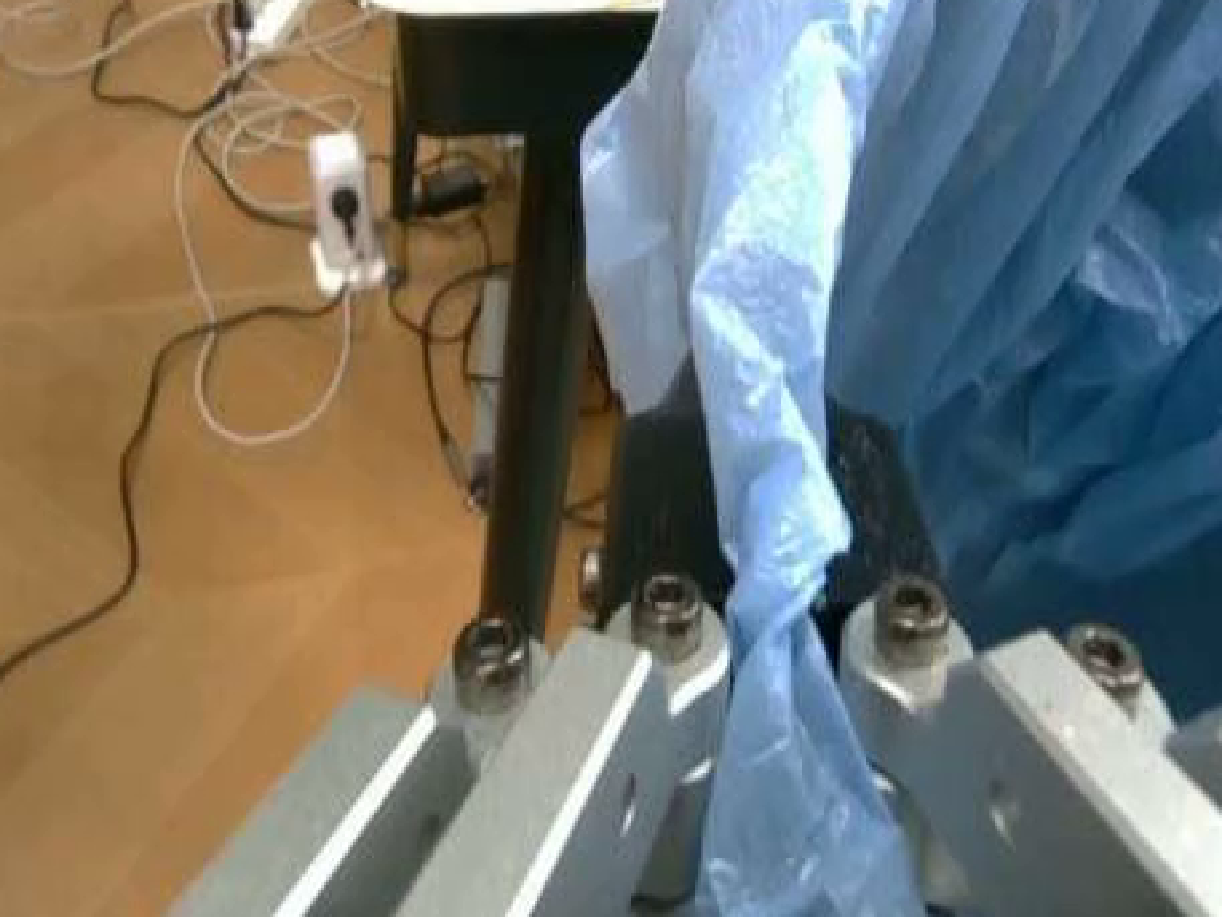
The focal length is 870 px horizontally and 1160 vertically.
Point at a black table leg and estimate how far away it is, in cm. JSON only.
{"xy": [546, 300], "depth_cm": 42.6}
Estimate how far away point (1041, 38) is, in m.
0.149
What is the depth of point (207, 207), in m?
1.293
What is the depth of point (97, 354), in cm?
111.7
